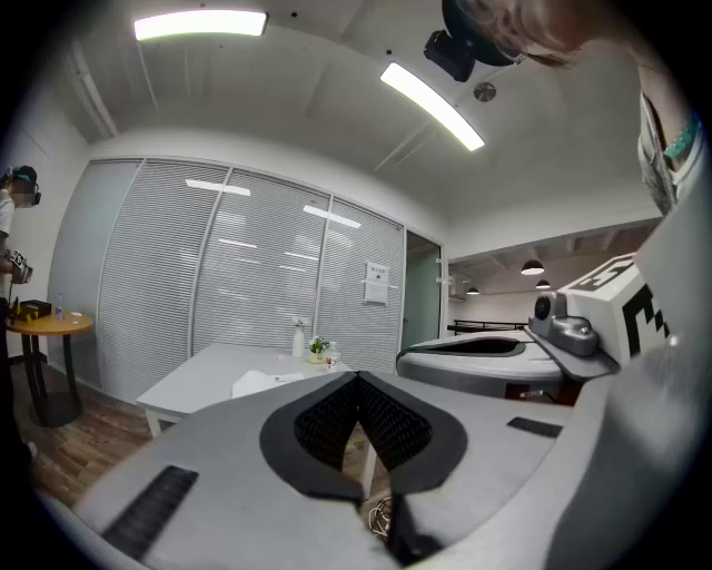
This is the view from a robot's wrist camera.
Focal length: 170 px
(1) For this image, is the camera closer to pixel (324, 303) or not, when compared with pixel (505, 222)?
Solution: yep
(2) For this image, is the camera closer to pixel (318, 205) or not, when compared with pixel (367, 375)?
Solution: nope
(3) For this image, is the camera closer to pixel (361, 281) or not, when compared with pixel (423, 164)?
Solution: yep
